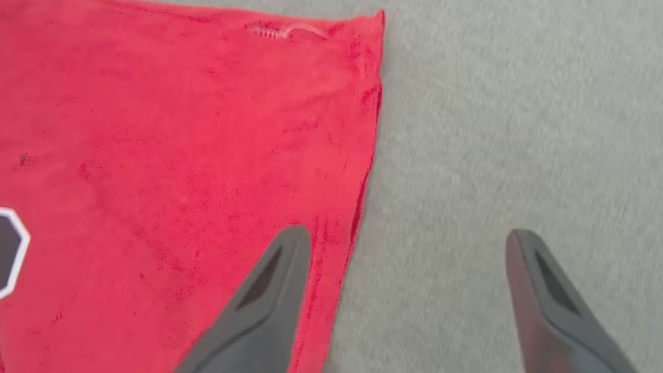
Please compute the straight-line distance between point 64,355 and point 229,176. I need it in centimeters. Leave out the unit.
10.2
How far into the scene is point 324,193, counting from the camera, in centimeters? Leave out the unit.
25.3
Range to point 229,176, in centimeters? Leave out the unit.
25.8
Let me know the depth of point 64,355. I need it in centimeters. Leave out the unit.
23.2
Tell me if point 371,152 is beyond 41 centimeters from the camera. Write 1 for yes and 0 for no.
0
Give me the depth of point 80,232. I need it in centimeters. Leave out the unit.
24.2
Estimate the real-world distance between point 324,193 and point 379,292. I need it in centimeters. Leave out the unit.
5.5
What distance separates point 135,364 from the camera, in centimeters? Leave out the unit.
22.3
